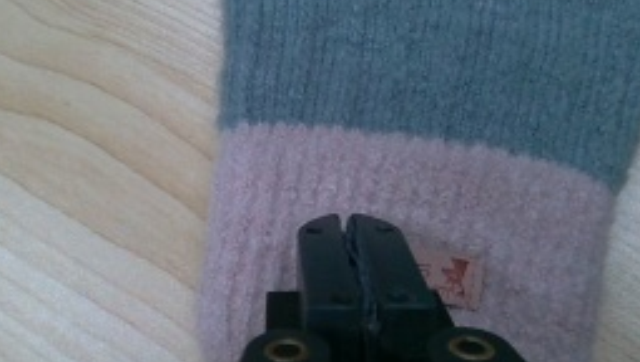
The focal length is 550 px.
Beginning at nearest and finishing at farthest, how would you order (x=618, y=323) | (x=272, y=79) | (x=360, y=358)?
1. (x=360, y=358)
2. (x=618, y=323)
3. (x=272, y=79)

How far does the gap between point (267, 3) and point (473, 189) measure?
7.2 cm

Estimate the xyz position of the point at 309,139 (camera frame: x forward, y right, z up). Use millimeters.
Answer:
(135, -3, 10)

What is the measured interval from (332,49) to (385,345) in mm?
86

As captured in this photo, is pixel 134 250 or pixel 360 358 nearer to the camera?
pixel 360 358

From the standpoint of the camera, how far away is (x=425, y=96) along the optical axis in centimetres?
13.5

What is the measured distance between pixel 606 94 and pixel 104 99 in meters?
0.12

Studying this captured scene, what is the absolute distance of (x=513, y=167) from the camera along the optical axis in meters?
0.13

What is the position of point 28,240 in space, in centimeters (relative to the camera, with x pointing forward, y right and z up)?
(13.6, -7.5, -1.5)

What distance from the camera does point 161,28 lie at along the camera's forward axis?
0.15 m

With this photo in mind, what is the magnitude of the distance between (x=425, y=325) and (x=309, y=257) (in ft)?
0.07

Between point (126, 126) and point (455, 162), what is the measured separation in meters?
0.08

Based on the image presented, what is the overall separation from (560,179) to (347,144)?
0.05 m

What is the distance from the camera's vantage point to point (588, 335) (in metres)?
0.12

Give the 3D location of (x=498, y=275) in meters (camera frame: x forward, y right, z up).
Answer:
(0.102, 0.033, -0.018)

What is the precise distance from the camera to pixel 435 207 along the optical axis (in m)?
0.11

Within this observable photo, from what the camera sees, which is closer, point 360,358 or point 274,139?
point 360,358

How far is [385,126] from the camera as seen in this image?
0.423ft

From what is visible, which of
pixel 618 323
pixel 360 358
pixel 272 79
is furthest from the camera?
pixel 272 79

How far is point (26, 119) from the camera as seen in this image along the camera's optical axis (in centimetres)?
14.6

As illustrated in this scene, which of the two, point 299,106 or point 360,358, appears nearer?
point 360,358

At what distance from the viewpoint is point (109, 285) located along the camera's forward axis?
0.431 ft

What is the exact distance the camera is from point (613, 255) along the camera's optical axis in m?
0.12
